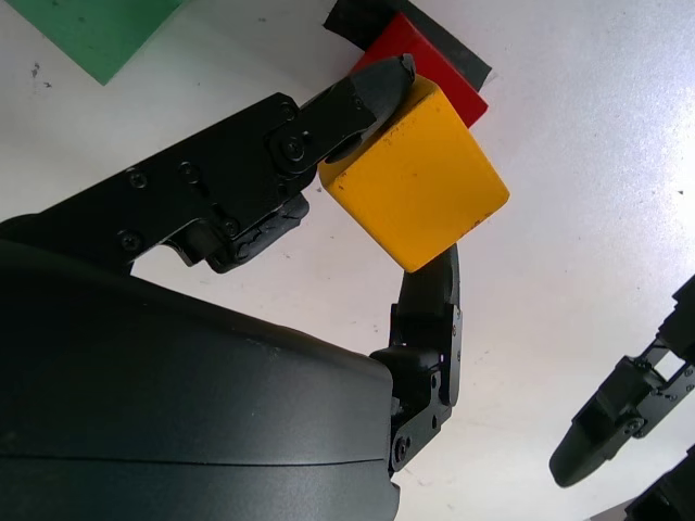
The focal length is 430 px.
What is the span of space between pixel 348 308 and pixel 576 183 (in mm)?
179

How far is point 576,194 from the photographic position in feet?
0.914

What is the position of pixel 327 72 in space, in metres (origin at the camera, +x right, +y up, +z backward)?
(-0.015, 0.095, -0.214)

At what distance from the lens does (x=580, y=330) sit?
370 mm

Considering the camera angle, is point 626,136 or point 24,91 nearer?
point 24,91

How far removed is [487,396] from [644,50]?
0.317 metres

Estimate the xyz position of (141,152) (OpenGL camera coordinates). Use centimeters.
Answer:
(-11.9, 6.0, -23.4)

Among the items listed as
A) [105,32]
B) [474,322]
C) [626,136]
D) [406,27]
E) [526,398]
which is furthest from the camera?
[526,398]

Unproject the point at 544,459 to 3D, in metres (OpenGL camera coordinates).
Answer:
(0.231, -0.243, -0.519)

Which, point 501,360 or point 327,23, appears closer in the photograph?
point 327,23

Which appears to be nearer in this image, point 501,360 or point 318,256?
point 318,256

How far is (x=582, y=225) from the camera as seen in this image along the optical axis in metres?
0.296

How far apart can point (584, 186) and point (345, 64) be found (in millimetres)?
173

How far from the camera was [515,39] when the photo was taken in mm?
213

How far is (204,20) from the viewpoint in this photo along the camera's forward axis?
0.195 m

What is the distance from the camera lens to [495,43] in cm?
21.3

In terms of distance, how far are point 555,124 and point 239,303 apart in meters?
0.241

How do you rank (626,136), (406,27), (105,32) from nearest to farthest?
(105,32) → (406,27) → (626,136)

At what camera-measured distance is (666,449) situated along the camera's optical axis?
552 mm

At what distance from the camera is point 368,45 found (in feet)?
0.677

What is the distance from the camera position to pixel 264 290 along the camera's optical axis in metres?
0.309

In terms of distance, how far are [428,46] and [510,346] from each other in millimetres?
277

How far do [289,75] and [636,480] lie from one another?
0.713m
